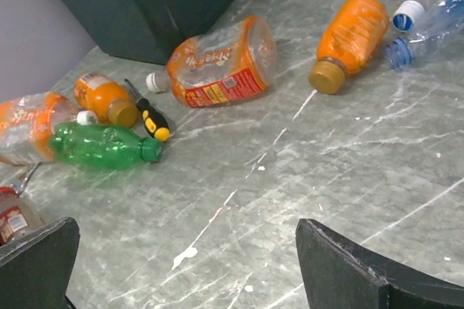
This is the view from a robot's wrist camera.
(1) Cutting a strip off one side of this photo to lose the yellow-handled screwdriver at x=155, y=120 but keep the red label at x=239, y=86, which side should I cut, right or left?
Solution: left
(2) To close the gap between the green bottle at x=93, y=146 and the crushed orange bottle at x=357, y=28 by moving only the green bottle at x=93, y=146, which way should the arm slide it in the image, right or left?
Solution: right
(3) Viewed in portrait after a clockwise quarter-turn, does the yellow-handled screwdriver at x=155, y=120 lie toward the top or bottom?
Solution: top
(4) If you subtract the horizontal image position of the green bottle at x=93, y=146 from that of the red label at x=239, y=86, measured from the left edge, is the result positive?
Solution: yes
